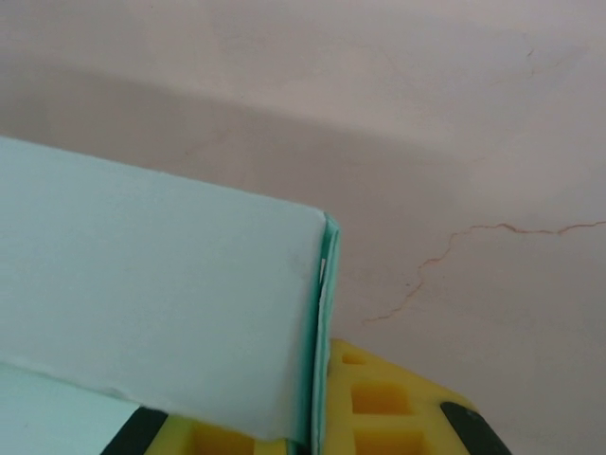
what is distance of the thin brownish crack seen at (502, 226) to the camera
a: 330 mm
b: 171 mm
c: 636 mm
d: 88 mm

b: 171 mm

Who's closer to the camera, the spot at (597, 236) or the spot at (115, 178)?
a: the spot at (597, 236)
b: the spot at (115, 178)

b: the spot at (115, 178)

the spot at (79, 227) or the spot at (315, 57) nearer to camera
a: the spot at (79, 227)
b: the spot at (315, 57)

a: the spot at (79, 227)

